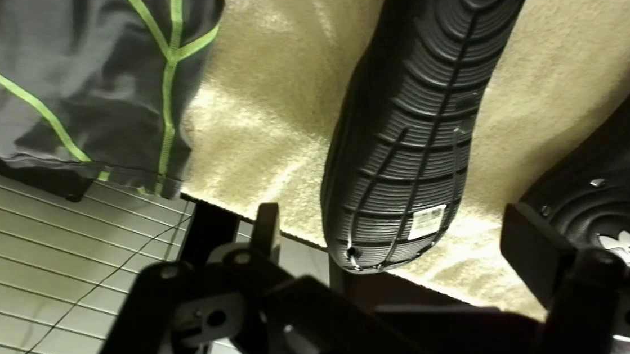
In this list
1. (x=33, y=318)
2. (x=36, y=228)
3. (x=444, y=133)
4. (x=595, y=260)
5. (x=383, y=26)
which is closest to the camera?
(x=595, y=260)

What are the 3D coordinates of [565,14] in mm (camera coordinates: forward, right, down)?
(281, 170, -110)

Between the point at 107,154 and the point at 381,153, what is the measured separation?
0.233 meters

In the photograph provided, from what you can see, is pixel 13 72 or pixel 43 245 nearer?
pixel 13 72

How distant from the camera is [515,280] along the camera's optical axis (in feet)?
1.470

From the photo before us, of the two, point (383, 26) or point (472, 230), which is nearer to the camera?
point (383, 26)

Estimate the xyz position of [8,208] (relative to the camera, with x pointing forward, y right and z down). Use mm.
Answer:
(1157, -858, 88)

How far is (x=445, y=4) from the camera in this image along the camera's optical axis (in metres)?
0.222

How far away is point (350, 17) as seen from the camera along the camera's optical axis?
28.5 cm

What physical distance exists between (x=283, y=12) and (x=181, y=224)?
3.984 ft

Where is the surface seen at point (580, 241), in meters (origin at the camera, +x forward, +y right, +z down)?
(0.358, 0.230, 0.056)

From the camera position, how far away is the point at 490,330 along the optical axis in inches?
3.57

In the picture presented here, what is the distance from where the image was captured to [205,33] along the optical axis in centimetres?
28.2

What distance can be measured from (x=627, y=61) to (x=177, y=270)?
13.41 inches

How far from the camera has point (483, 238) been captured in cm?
41.3

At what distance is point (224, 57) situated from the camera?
0.995 ft

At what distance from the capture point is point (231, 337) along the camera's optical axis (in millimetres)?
116

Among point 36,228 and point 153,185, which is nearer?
point 153,185

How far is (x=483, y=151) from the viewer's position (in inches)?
13.79

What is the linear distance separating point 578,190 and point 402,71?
209mm

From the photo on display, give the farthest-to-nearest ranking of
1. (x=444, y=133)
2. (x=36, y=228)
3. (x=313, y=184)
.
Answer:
(x=36, y=228) → (x=313, y=184) → (x=444, y=133)

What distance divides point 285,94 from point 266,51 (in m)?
0.036

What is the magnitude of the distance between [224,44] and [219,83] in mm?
31
